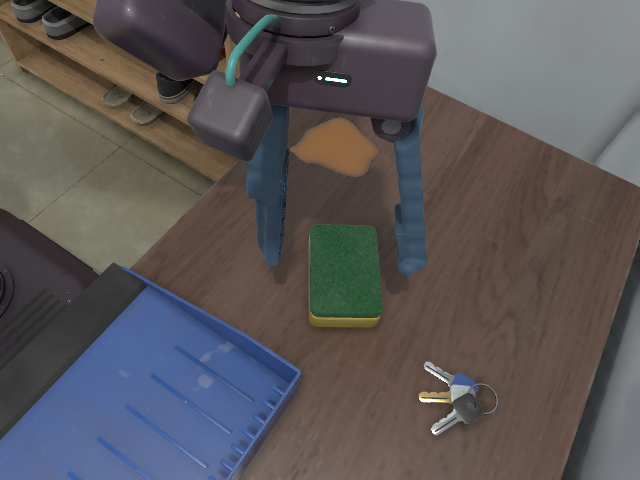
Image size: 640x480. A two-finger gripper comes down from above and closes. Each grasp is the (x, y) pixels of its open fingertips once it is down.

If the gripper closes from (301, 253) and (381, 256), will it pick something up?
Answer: Yes

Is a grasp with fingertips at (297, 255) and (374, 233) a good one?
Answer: Yes

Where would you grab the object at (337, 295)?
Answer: [[297, 277], [386, 280]]

